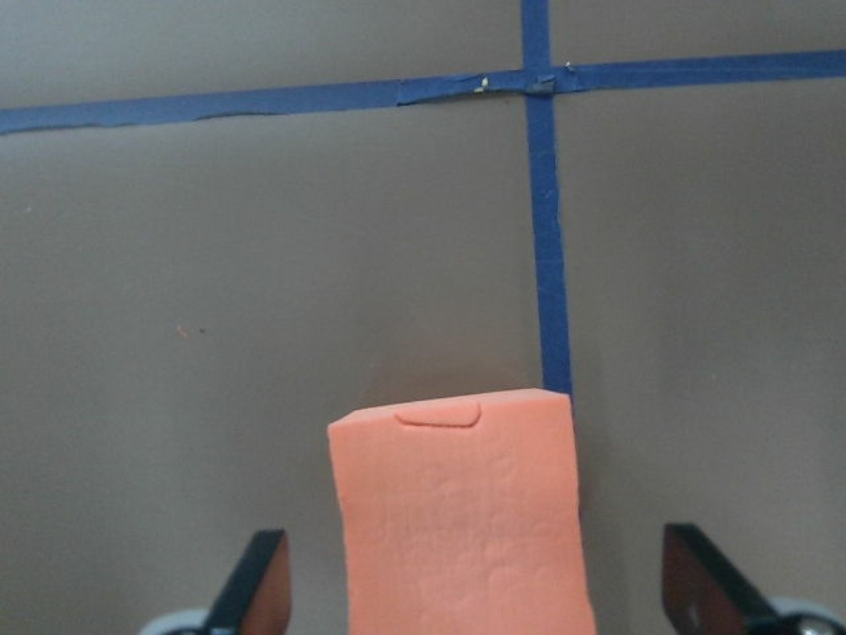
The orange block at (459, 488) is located 0.02 metres from the end effector's fingertips.
